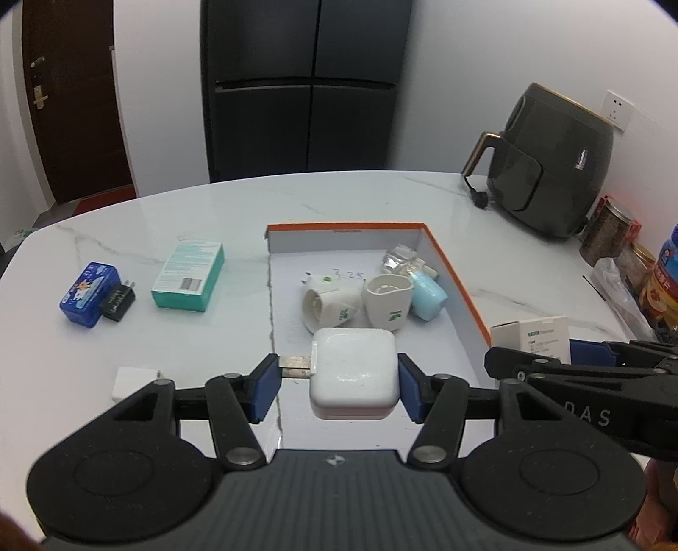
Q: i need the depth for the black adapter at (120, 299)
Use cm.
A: 33 cm
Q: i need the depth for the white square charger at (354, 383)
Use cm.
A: 13 cm
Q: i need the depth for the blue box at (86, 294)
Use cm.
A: 31 cm
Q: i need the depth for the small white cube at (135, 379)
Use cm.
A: 26 cm
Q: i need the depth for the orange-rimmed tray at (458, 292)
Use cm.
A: 38 cm
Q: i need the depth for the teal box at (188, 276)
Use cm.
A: 36 cm
